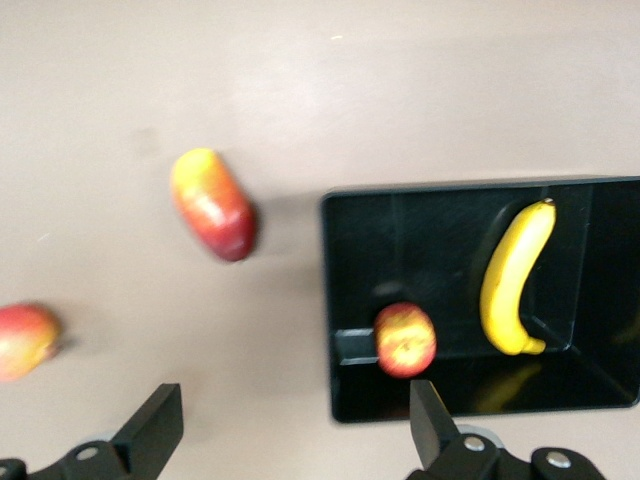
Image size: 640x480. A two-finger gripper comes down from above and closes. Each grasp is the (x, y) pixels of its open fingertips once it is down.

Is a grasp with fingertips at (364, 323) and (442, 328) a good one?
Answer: Yes

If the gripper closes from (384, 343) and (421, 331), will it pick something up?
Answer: No

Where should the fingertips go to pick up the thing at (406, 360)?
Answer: [[367, 351], [439, 323]]

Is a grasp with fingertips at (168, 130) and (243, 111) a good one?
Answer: No

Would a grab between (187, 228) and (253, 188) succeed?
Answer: Yes

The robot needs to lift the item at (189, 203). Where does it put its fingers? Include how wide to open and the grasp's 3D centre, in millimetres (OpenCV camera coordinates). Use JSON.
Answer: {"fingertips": [[186, 225], [252, 187]], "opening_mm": 83, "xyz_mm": [-110, -40, 407]}

